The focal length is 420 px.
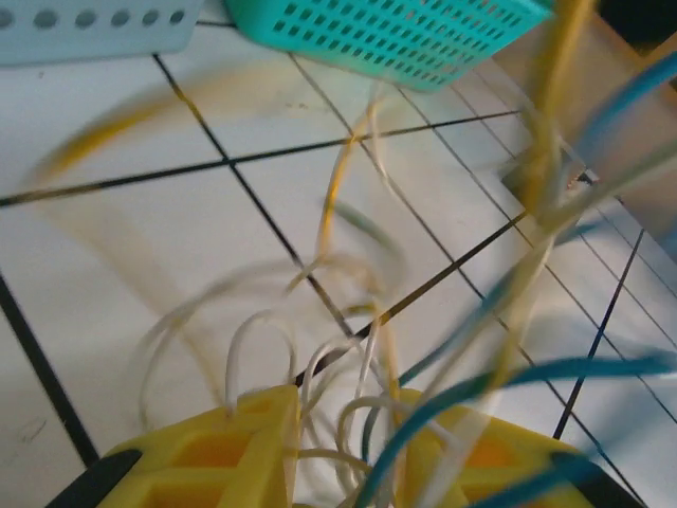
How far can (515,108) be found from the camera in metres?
0.496

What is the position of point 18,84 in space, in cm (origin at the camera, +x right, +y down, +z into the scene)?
(-12.1, -6.6, 15.8)

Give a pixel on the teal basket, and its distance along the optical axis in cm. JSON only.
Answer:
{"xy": [391, 36], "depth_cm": 27.9}

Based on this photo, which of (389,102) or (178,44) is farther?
(389,102)

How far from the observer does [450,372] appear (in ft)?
0.639

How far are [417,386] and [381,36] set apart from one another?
0.224 metres

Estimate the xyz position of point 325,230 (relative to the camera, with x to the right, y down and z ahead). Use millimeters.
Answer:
(-5, -13, 205)

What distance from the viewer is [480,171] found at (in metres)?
0.339

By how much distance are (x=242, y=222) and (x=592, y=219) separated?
393 millimetres

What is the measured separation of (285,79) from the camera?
0.258 metres

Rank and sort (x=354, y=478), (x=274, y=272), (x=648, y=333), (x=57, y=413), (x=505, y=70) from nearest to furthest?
(x=57, y=413), (x=354, y=478), (x=274, y=272), (x=648, y=333), (x=505, y=70)

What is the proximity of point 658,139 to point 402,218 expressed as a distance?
19.08 inches

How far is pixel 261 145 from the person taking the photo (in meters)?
0.214

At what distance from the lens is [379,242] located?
0.221 meters

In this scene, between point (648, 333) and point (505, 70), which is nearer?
point (648, 333)

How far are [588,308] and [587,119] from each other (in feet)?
1.236

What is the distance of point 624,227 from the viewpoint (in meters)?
0.473

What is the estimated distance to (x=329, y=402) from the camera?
156 millimetres
